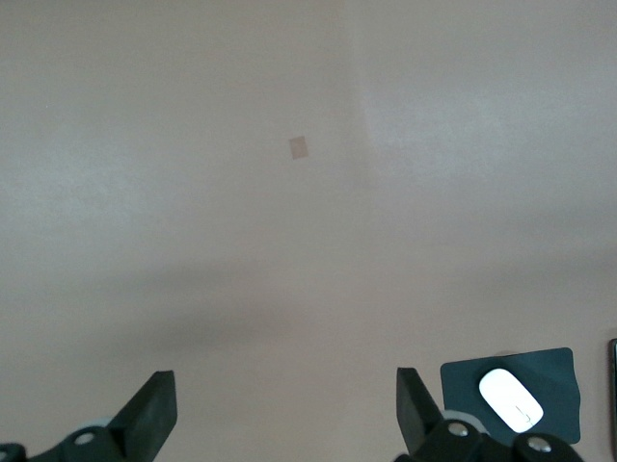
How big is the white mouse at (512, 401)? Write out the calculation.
Actual span ≈ 10.8 cm
Opposite edges: (487, 374), (534, 425)
Span in pixels = √((534 − 487)² + (425 − 374)²) = 69 px
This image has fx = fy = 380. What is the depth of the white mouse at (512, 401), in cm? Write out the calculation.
Distance = focal length × actual span / span in pixels = 380 × 10.8 / 69 = 59.5 cm
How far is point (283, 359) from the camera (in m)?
0.576
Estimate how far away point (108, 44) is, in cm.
52.8
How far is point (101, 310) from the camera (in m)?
0.570
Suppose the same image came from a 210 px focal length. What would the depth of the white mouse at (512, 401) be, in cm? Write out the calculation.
Distance = focal length × actual span / span in pixels = 210 × 10.8 / 69 = 32.9 cm
